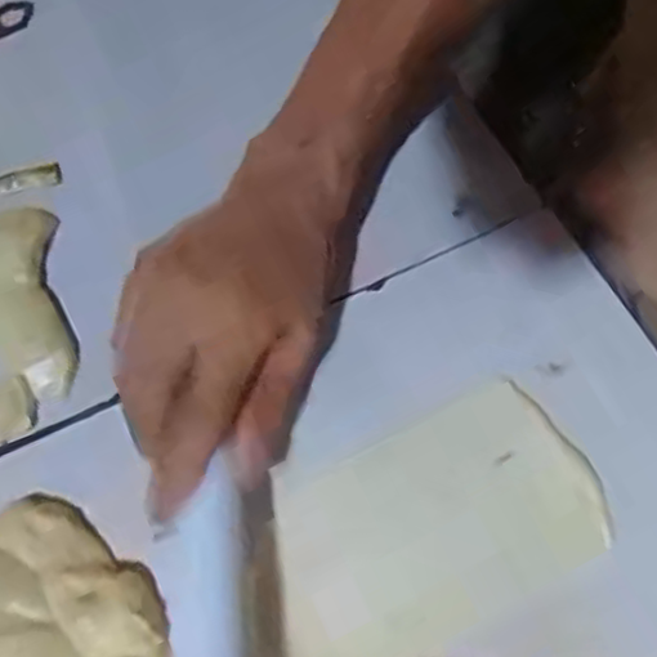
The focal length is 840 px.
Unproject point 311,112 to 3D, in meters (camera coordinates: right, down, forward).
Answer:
(-0.008, -0.098, 0.375)

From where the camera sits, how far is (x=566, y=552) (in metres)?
0.370

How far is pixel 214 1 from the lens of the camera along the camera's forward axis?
72.3 centimetres

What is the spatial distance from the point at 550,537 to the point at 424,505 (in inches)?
2.19

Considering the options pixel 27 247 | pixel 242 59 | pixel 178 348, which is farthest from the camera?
pixel 242 59

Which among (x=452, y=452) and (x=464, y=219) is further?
(x=464, y=219)

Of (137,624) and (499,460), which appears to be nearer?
(137,624)

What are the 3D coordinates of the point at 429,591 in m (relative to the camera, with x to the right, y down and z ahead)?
(0.043, 0.111, 0.367)

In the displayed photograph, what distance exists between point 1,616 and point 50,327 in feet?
0.411

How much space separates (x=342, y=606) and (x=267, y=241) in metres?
0.157

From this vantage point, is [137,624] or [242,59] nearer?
[137,624]

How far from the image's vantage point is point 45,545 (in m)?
0.360

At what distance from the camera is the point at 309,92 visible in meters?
0.377

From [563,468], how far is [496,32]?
201mm

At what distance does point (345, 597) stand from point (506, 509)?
0.261 feet

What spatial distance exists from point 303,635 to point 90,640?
0.276 feet

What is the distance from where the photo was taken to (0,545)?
14.09 inches

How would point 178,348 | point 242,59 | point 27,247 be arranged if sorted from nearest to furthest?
point 178,348 → point 27,247 → point 242,59

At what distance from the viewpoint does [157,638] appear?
344mm

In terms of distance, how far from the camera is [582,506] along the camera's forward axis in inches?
14.75

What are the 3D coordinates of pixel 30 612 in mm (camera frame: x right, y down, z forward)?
(-117, 110, 340)

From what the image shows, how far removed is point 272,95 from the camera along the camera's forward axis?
0.809 meters

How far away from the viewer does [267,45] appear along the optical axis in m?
0.771
